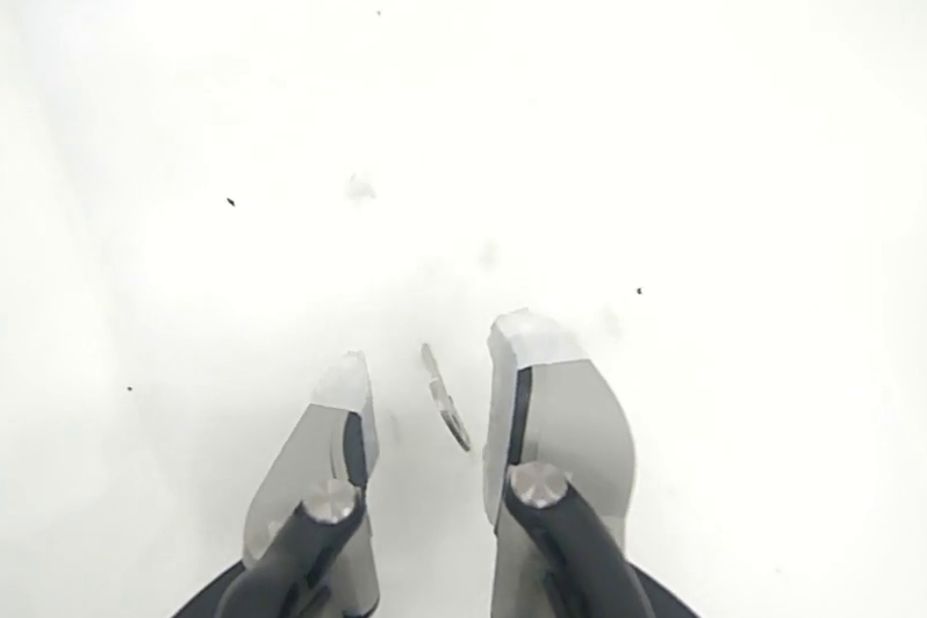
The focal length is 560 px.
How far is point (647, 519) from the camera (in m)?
0.153
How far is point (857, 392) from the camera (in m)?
0.159
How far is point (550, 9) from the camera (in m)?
0.166
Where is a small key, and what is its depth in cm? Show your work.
Pixel: (446, 401)
Opposite edges: (420, 347), (466, 452)
Apparent size = sqrt((466 - 420)^2 + (452 - 347)^2) = 115 px
Real size: about 3.1 cm
Depth = focal length * real size / apparent size = 560 * 3.1 / 115 = 15.1 cm
